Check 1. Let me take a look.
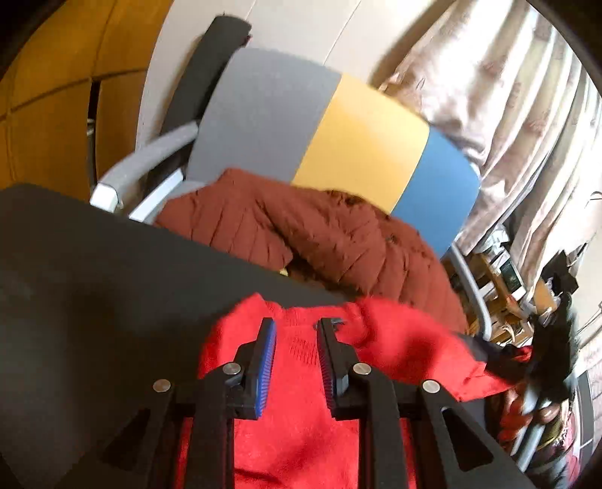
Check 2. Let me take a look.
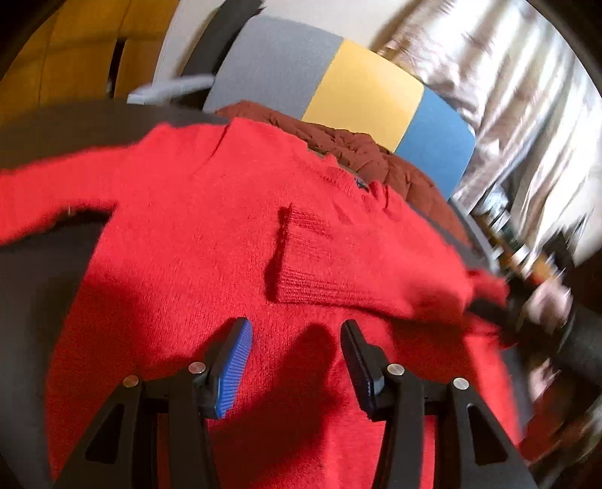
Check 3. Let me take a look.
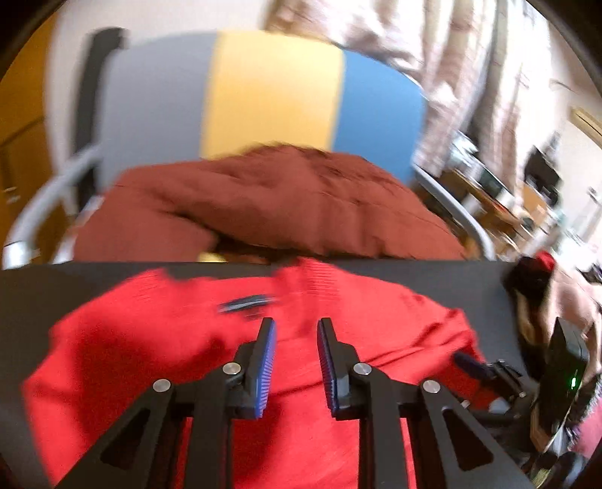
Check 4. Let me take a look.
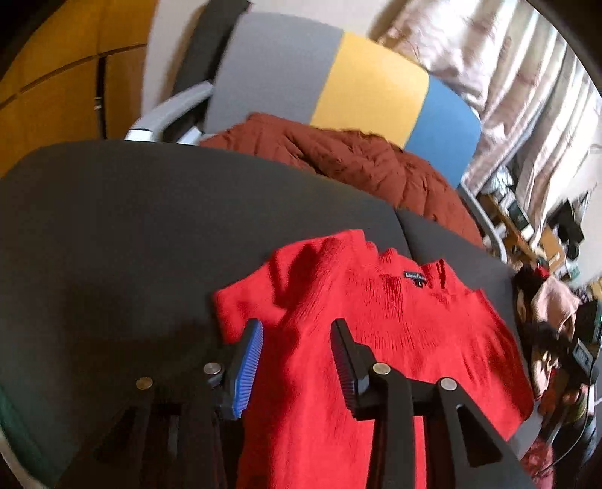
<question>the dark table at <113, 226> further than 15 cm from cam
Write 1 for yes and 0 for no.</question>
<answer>1</answer>
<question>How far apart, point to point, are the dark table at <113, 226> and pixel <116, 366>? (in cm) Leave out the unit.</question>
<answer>15.0</answer>
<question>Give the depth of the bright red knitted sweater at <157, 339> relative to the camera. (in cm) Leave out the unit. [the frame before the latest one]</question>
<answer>14.2</answer>
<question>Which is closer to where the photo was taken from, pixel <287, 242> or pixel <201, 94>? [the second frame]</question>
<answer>pixel <287, 242></answer>
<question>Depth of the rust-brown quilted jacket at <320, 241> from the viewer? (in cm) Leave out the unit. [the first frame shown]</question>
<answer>52.1</answer>
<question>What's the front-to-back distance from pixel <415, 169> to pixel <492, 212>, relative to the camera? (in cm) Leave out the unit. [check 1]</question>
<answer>14.3</answer>
